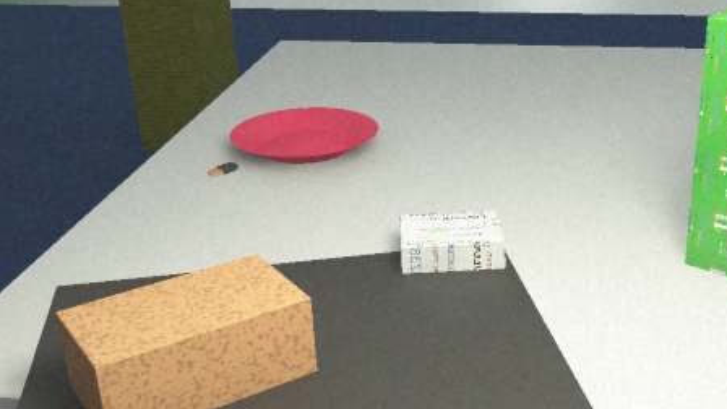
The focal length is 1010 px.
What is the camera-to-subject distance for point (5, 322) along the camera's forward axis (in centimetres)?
85.1

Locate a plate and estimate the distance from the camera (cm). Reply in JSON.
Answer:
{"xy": [304, 133], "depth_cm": 122.8}

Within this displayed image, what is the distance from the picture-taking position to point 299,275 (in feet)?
2.938

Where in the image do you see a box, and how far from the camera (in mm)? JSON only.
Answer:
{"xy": [185, 346], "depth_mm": 685}

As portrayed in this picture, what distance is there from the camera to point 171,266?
36.51 inches

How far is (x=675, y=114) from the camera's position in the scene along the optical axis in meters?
1.244

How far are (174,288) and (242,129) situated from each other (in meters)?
0.484

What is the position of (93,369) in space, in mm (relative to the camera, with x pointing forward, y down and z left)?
(662, 106, 172)

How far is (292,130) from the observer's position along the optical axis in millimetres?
1238

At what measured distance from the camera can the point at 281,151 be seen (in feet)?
3.857

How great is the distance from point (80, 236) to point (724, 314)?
0.602 meters

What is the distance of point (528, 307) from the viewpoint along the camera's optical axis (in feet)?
2.684

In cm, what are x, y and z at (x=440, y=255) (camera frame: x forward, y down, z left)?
(87.7, 4.5, -6.7)

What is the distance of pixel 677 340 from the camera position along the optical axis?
76.0cm
